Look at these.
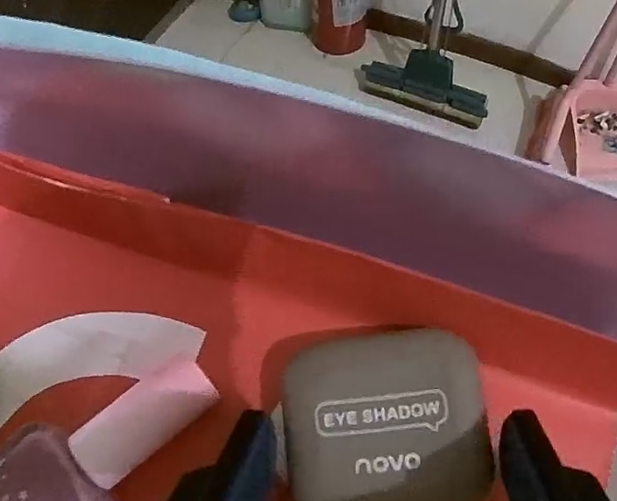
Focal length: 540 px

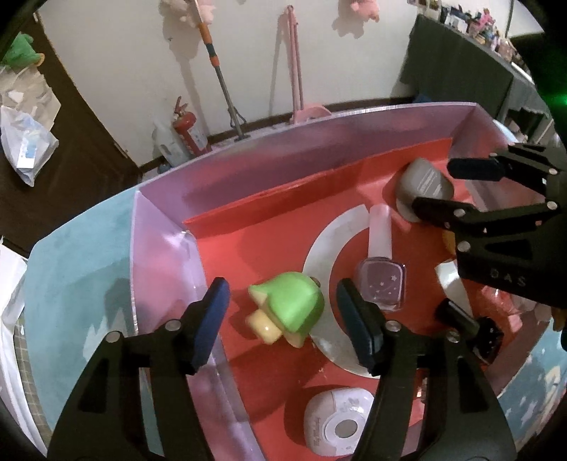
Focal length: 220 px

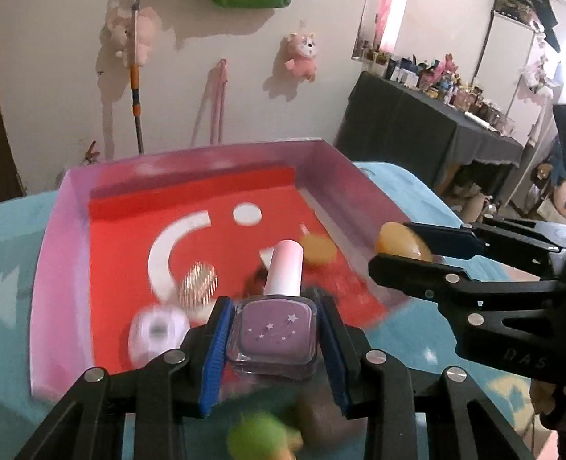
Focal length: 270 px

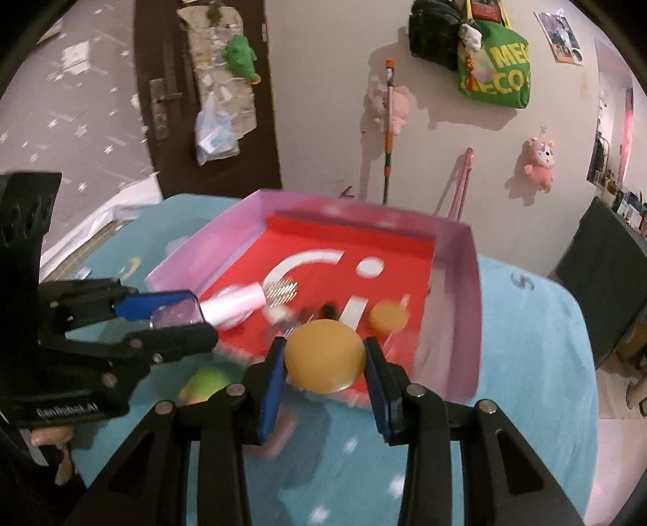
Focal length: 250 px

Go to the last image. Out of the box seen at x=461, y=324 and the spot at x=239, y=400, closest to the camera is the spot at x=239, y=400.
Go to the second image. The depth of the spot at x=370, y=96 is 1177 mm.
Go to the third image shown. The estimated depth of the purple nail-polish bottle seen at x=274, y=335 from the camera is 101 mm.
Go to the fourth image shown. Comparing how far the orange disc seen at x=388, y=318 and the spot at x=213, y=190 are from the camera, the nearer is the orange disc seen at x=388, y=318.
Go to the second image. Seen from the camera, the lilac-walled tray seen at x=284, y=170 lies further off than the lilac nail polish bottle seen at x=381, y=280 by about 22 mm.
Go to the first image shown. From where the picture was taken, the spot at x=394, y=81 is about 1098 mm away.
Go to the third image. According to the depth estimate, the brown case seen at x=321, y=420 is 149 mm from the camera.
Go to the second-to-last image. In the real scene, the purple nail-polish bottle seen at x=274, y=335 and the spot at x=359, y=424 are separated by 120 mm, point to point.
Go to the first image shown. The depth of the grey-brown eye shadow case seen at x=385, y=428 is 114 mm.
